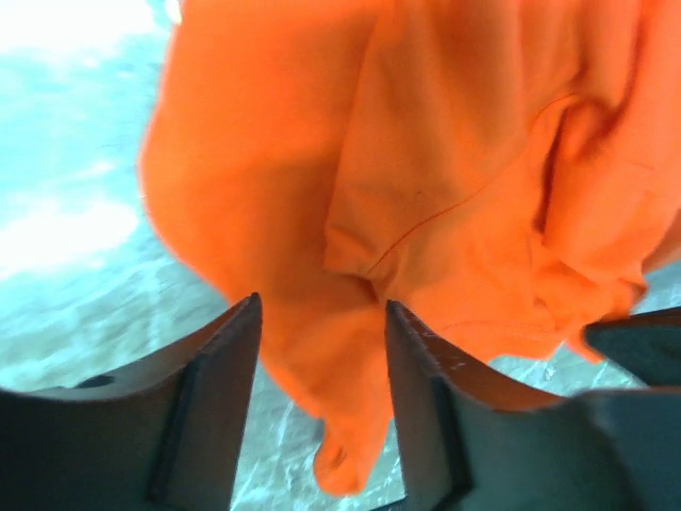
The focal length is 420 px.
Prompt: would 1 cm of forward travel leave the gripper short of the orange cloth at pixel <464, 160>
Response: Yes.

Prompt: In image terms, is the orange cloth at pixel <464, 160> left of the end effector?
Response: No.

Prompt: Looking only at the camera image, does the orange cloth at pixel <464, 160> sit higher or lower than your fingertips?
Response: Higher.

